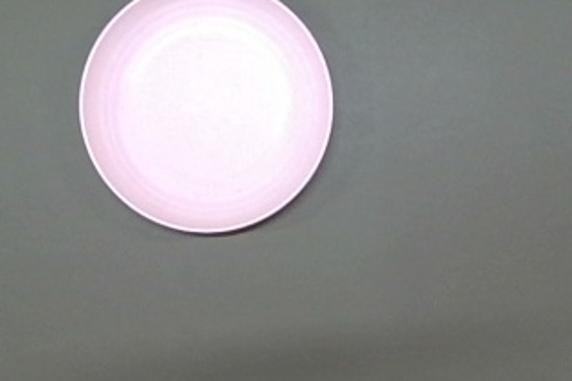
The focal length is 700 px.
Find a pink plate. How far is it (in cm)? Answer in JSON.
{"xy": [207, 105], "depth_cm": 56.3}
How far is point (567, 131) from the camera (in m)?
0.566
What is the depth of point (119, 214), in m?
0.572
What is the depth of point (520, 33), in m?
0.563
